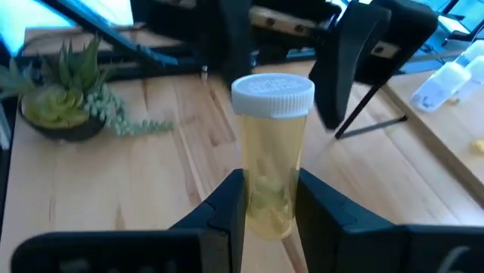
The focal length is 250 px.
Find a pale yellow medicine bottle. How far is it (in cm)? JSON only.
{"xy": [271, 155], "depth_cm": 8.4}
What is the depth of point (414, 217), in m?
0.401
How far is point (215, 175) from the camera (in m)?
0.376
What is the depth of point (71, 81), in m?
0.317
